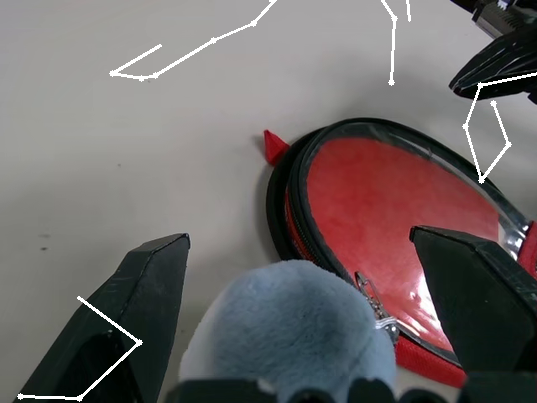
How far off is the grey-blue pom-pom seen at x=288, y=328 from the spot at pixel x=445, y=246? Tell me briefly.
Around 1.9 inches, point to point.
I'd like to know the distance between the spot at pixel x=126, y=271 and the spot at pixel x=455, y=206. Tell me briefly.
Around 9.1 inches, point to point.
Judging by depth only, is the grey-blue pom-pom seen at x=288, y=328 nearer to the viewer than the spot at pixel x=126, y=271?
nope
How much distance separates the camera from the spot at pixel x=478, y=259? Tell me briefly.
2.9 inches, roughly.
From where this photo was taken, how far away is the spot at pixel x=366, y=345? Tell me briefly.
3.6 inches or so.
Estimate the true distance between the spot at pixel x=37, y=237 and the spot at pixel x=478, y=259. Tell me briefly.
Somewhere around 6.8 inches.
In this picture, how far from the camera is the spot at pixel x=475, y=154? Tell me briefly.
About 11.9 inches.
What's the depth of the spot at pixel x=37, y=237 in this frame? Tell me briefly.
It's 6.0 inches away.
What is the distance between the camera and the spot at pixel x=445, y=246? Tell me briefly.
3.4 inches from the camera.
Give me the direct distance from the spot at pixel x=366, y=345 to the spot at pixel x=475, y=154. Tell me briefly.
roughly 11.0 inches
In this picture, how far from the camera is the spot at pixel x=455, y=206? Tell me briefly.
Maybe 9.2 inches.
